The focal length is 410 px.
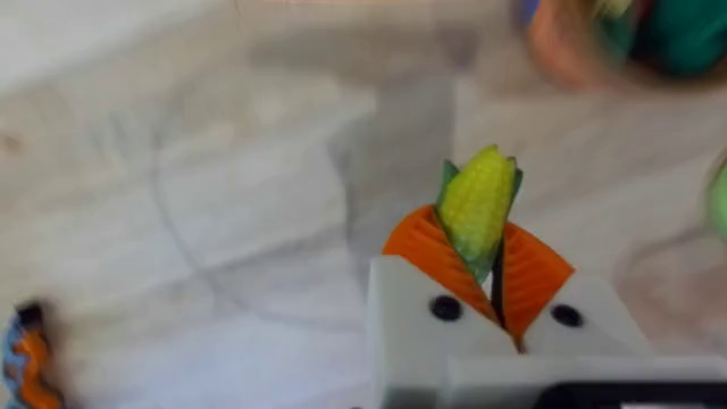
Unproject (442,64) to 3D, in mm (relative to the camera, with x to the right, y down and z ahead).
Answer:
(62, -110, 315)

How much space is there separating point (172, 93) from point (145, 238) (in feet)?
0.40

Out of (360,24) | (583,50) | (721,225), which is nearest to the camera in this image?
(583,50)

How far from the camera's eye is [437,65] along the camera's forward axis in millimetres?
315

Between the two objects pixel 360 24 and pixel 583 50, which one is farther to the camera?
pixel 360 24

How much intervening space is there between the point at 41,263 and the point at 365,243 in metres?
0.28

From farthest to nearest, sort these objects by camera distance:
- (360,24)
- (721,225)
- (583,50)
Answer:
(721,225)
(360,24)
(583,50)

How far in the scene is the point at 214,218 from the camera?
34.5 centimetres

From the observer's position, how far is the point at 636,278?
349mm

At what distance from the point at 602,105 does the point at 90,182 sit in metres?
0.41

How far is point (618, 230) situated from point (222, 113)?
1.100 feet

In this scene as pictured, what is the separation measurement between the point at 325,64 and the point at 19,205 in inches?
11.06

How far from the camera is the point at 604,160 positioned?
1.081 feet

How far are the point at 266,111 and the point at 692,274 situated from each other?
377mm

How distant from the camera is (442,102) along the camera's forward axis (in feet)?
1.05

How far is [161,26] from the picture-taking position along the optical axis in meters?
0.31

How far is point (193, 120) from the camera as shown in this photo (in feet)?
1.08

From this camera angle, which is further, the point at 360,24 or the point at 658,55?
the point at 360,24

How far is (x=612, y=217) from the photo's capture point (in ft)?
1.11

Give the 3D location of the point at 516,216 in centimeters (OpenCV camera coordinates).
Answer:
(12.8, 0.6, 34.0)

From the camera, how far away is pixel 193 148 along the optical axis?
0.33 metres

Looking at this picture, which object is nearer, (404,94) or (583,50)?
(583,50)

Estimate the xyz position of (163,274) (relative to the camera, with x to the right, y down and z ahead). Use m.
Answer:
(-0.170, 0.057, 0.356)
